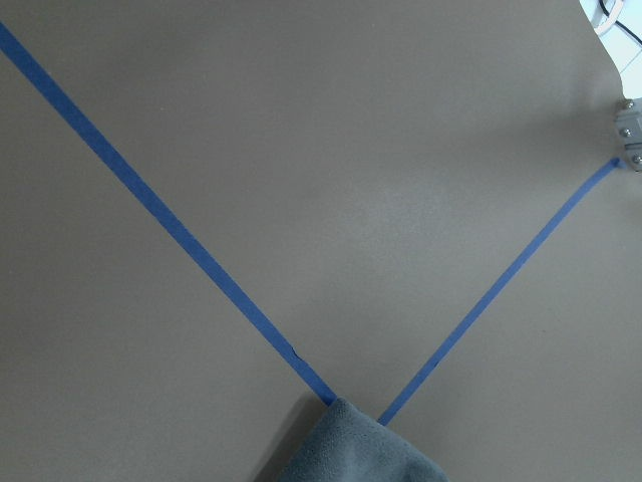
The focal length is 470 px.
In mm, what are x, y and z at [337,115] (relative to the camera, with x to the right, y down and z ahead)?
(12, -92, 338)

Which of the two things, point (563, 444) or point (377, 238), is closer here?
point (377, 238)

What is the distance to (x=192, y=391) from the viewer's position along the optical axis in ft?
1.022

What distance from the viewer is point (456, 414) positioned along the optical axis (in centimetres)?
40.5

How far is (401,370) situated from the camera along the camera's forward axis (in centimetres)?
37.8

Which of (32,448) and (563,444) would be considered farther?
(563,444)

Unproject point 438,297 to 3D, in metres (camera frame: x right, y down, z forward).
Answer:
(0.098, 0.045, 0.387)

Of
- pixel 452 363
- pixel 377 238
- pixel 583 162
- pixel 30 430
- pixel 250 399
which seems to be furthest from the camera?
pixel 583 162

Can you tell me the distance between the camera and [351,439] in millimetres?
340

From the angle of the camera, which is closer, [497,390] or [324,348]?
[324,348]

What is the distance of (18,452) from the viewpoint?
10.77 inches

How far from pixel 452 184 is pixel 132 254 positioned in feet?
0.821

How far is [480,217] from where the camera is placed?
0.398 meters

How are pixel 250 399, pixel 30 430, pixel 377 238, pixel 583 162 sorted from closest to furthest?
pixel 30 430 < pixel 250 399 < pixel 377 238 < pixel 583 162

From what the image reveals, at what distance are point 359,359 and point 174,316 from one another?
14.5 centimetres

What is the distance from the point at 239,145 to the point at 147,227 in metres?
0.080

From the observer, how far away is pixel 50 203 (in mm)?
270

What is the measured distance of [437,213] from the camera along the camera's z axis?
380 mm

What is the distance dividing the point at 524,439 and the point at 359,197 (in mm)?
288

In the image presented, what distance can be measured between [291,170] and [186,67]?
9.4cm

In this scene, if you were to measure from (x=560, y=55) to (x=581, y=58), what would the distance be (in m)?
0.027

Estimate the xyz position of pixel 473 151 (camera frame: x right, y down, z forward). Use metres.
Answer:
(0.128, -0.077, 0.389)

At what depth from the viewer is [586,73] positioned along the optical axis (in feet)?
1.419
